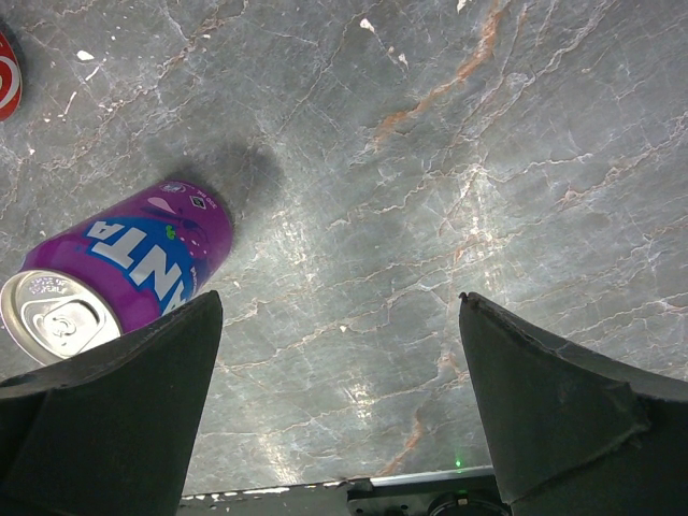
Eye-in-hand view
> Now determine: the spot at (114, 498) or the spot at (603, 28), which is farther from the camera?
The spot at (603, 28)
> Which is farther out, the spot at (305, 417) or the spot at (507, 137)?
The spot at (305, 417)
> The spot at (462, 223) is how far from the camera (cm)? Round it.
25 cm
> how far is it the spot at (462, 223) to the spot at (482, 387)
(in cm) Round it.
14 cm
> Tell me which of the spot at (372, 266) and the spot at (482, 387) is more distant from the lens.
The spot at (372, 266)
